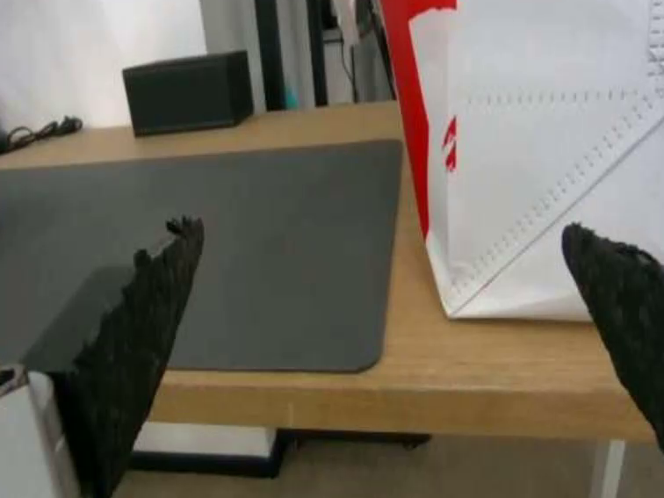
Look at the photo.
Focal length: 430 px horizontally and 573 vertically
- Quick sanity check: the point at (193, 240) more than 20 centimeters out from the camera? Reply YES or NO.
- NO
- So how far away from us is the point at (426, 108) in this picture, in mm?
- 244 millimeters
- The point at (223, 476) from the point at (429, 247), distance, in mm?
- 1183 millimeters
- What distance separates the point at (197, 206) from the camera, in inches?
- 19.0 inches
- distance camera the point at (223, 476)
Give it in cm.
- 127.3 centimeters
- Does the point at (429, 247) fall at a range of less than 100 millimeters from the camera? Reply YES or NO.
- NO
